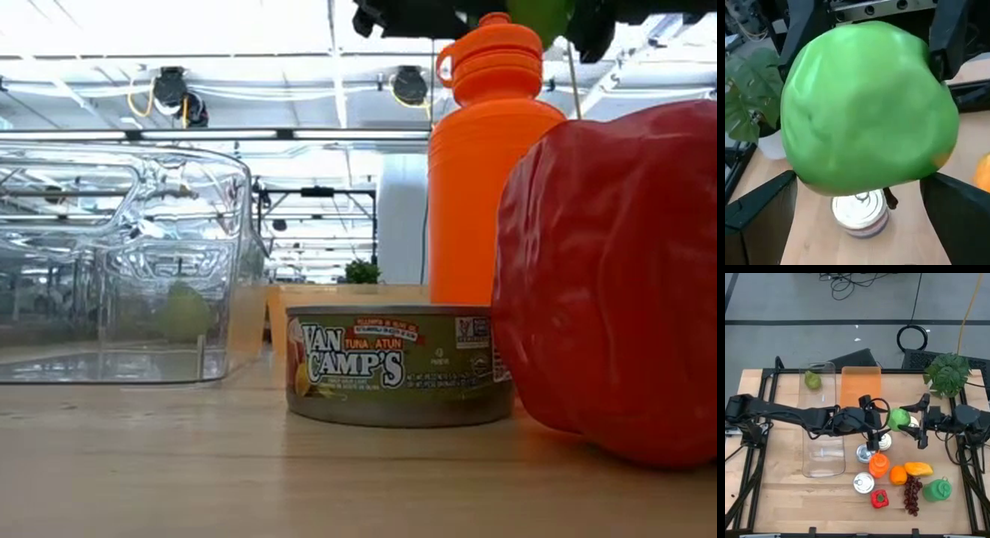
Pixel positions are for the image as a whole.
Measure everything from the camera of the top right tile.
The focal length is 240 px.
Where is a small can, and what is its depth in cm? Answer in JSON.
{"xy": [860, 214], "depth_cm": 32.9}
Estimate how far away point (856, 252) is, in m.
0.336
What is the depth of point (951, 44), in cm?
8.0
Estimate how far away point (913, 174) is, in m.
0.085
